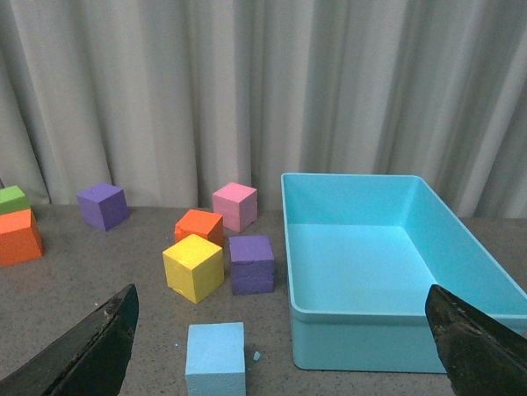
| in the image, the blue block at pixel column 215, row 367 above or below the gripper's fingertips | Below |
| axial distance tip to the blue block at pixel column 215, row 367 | 13.9 centimeters |
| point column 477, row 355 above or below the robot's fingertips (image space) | Below |
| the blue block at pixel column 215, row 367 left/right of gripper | Left |
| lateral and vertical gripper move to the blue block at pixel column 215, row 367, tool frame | Left by 3.8 centimeters, down by 22.2 centimeters |
